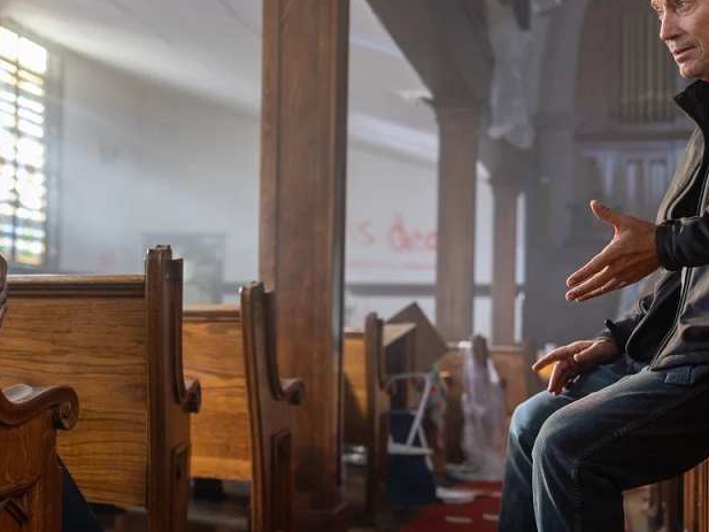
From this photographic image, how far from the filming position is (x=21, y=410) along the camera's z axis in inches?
65.2

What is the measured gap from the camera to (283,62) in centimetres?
388

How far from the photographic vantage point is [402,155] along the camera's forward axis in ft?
44.9

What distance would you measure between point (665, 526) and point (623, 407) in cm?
243

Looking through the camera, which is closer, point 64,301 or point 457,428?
point 64,301

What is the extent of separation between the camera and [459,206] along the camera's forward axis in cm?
879

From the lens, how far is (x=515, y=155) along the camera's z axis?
10.7 metres

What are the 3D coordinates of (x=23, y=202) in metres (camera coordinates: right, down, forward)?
(-3.40, -0.65, 12.24)

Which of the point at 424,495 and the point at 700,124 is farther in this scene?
the point at 424,495

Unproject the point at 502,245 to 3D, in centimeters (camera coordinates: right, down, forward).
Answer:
(129, -18, 1086)

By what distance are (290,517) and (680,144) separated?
7788 mm

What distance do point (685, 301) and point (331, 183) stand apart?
2.04m

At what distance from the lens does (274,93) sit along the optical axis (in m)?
3.88

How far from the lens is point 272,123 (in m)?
3.88

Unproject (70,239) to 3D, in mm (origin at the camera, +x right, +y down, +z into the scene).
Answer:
(-3197, -297, 13466)

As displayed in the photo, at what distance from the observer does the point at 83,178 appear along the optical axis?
44.9 ft

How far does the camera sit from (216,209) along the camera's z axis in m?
14.5

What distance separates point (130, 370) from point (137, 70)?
11263 millimetres

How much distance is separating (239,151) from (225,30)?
194 inches

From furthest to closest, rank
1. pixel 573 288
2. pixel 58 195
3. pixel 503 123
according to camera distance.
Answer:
pixel 58 195 > pixel 503 123 > pixel 573 288

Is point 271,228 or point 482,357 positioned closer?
point 271,228

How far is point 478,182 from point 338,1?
1018 centimetres

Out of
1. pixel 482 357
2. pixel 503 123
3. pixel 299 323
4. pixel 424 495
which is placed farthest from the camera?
pixel 503 123
